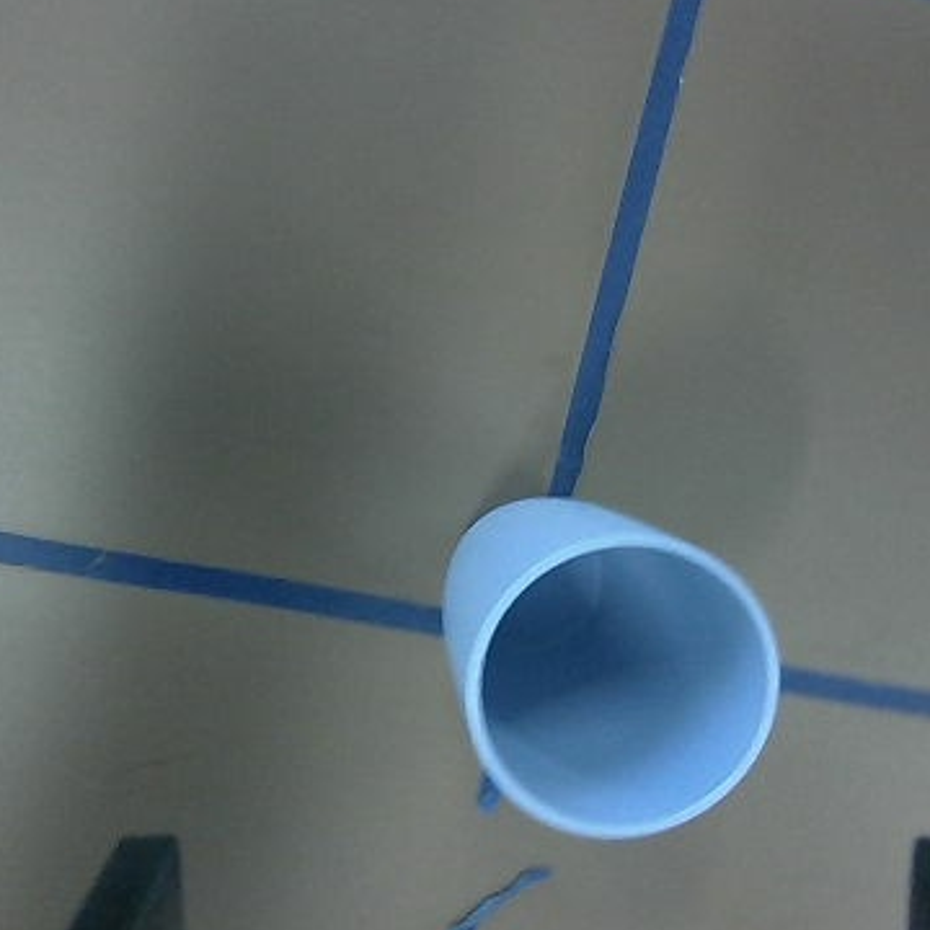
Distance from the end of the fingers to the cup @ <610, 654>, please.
Looks like 22.7 centimetres.
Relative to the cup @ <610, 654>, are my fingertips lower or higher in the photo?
The fingertips are lower in the photo.
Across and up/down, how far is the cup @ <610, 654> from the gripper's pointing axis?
Move 3.9 centimetres right and 3.7 centimetres down.
